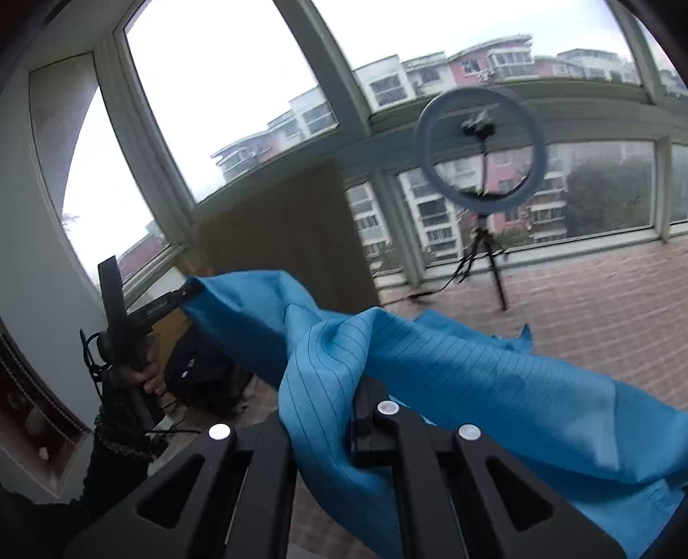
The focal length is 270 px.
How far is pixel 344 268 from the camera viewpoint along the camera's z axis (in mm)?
656

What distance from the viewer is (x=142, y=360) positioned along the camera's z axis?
242 mm

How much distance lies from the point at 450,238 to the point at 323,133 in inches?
16.80

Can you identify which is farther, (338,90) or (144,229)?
(144,229)

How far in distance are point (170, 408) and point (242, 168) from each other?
2.651ft

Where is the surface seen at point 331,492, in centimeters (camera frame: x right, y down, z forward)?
(-0.4, 6.7, 7.0)

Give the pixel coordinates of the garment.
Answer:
(495, 387)

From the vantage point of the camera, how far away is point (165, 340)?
70.8 cm

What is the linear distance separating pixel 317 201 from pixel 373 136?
197mm

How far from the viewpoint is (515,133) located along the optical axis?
0.389 m

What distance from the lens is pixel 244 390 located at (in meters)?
0.621

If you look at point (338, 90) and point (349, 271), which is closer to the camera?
point (338, 90)

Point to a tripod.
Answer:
(482, 151)

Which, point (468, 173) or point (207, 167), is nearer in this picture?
point (468, 173)

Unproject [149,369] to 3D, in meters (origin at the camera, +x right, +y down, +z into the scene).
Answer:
(-0.231, 0.095, 0.245)

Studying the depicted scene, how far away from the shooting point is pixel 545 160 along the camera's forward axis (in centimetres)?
31.9

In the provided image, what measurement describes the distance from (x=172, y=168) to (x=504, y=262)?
1.087 metres

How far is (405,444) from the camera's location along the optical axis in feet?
0.213

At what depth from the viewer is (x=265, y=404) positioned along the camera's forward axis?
1.922 ft
